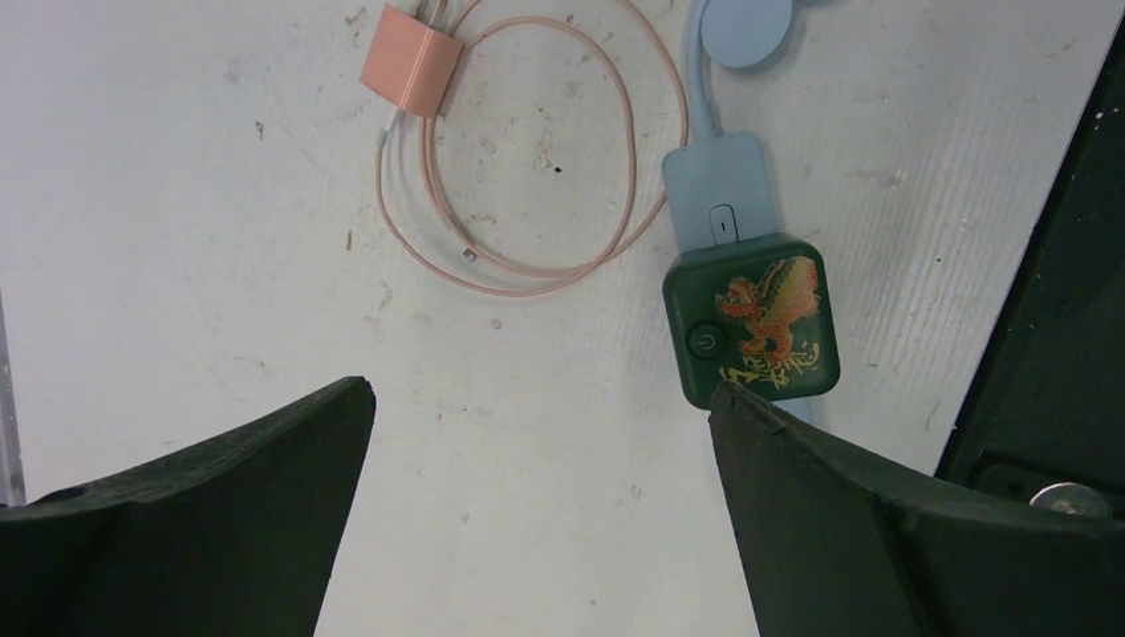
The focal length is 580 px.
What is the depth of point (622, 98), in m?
0.283
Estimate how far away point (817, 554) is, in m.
0.087
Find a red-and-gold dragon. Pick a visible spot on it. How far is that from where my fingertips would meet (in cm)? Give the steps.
Where the fingertips would meet: pixel (539, 391), depth ~ 14.9 cm
Red-and-gold dragon: pixel (767, 305), depth ~ 20.3 cm
Forward = object depth - fingertip depth = 20.3 - 14.9 = 5.4 cm
Right of the fingertips ~ 7.9 cm
Down from the fingertips ~ -2.4 cm
Straight-line distance = sqrt(forward**2 + right**2 + down**2) = sqrt(5.4**2 + 7.9**2 + (-2.4)**2) = 9.9 cm
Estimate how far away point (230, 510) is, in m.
0.087
